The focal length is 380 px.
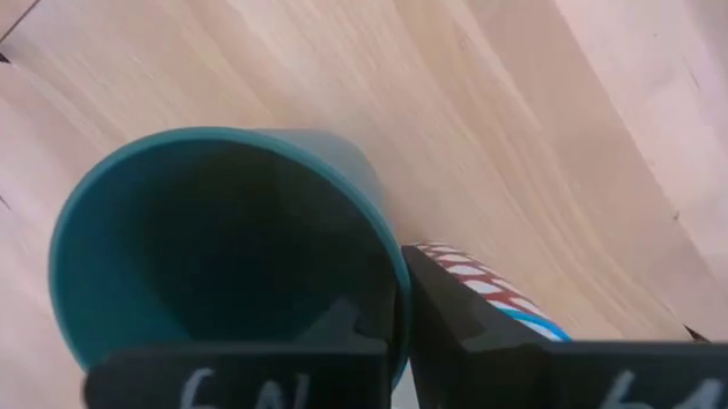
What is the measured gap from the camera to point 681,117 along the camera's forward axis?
0.810 feet

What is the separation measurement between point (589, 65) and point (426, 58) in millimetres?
122

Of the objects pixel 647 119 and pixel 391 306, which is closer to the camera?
pixel 391 306

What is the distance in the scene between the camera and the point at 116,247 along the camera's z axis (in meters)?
0.097

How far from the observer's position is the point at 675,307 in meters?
0.272

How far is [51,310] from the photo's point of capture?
26.9cm

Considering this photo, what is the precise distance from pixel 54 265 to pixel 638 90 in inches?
12.17

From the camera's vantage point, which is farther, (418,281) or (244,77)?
(244,77)

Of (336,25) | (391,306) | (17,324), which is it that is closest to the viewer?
(391,306)

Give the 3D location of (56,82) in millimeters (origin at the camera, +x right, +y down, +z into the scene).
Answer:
(-163, -64, 197)

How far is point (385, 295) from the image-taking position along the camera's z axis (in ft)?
0.248

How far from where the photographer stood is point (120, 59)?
0.643ft

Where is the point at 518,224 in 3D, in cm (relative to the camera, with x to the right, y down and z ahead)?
(9.0, 1.2, 21.8)

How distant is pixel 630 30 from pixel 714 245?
164 millimetres

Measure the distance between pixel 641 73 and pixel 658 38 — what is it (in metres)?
0.022

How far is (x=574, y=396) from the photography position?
3.6cm

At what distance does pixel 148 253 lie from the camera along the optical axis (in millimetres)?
109

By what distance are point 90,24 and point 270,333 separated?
18.7 cm

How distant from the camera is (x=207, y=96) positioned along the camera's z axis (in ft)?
0.656

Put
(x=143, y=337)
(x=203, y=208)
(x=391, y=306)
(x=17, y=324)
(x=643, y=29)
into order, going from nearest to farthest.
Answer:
(x=391, y=306)
(x=143, y=337)
(x=203, y=208)
(x=643, y=29)
(x=17, y=324)

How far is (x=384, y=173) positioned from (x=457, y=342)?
6.04 inches

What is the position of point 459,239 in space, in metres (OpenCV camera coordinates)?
(0.055, 0.020, 0.216)
